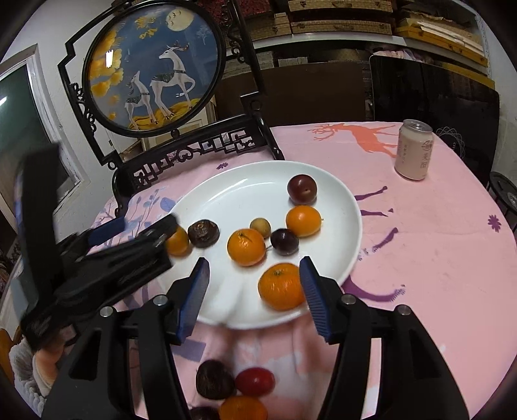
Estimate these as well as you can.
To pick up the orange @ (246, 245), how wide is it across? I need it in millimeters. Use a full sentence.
A gripper closing on the orange @ (246, 245) needs an opening of about 40 millimeters.
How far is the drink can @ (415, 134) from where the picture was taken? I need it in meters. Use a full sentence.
The z-distance from the camera to the drink can @ (415, 134) is 0.21 meters.
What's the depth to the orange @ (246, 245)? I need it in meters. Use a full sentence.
The orange @ (246, 245) is at a depth of 0.20 meters.
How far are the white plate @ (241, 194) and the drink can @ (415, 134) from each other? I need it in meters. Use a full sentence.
The distance of the white plate @ (241, 194) from the drink can @ (415, 134) is about 0.29 meters.
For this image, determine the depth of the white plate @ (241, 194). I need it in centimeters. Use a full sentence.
The distance from the camera to the white plate @ (241, 194) is 31 centimeters.
